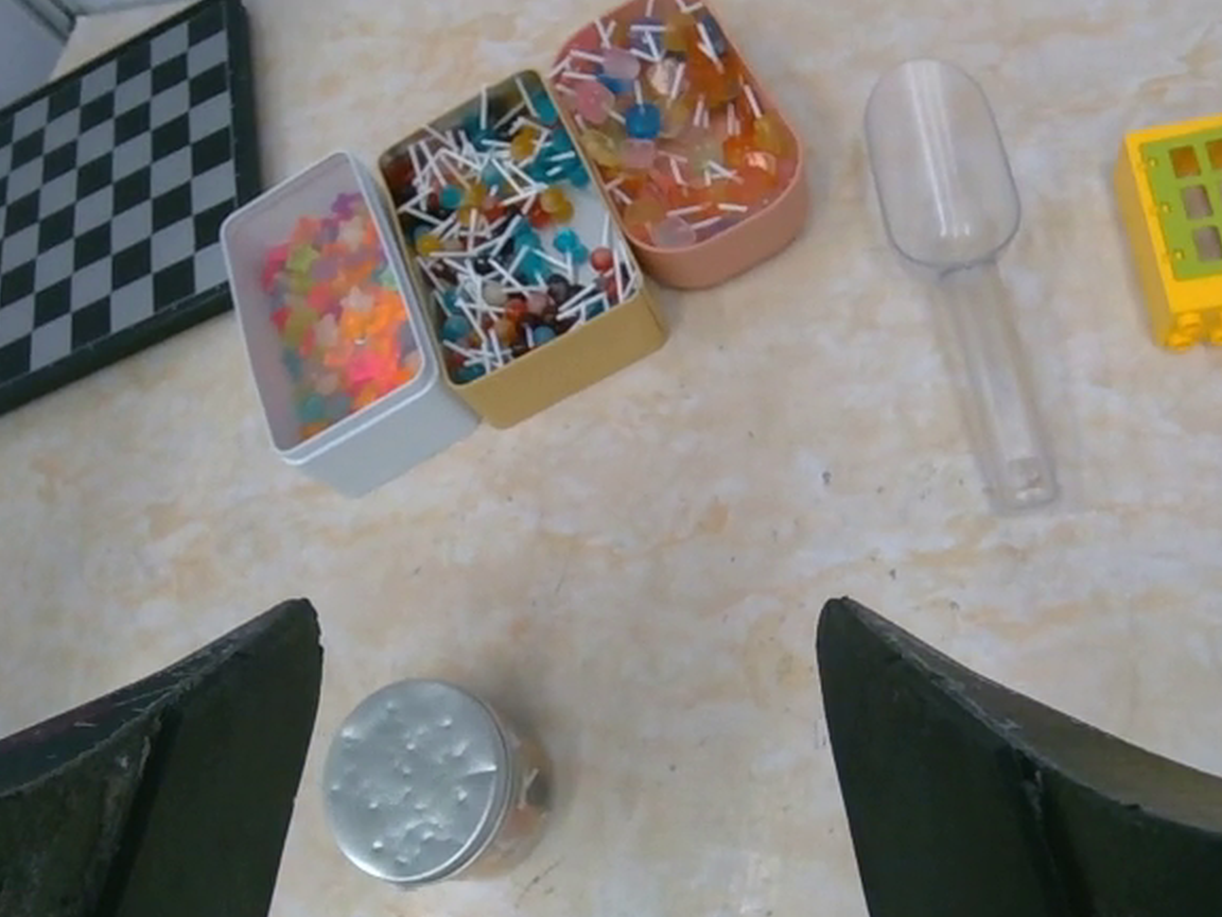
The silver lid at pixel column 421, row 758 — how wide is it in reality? approx. 0.083 m
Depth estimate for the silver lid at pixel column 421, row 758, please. approx. 0.384 m
